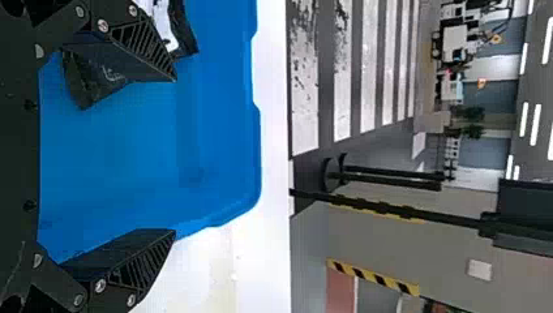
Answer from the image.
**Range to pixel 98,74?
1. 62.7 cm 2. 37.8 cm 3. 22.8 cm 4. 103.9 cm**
3.

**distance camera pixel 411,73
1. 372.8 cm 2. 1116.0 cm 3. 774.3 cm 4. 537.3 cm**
4.

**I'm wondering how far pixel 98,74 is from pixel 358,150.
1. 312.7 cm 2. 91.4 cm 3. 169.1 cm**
1.

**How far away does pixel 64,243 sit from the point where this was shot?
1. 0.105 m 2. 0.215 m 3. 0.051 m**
2.

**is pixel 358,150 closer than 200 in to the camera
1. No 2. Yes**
2.

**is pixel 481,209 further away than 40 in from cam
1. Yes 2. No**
1.

